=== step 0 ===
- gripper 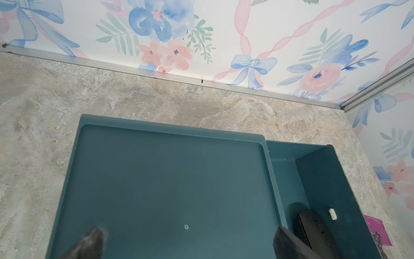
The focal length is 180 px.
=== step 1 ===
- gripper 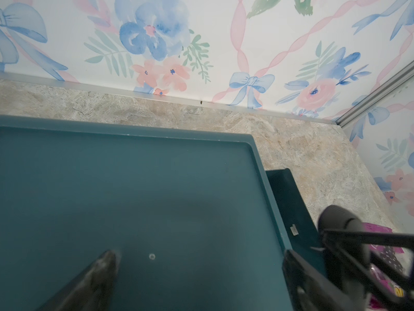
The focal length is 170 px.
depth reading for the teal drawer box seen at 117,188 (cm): 11.4
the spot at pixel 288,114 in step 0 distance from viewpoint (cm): 61.9
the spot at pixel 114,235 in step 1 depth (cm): 10.0
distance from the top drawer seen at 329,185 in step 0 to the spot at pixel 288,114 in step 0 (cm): 36.6
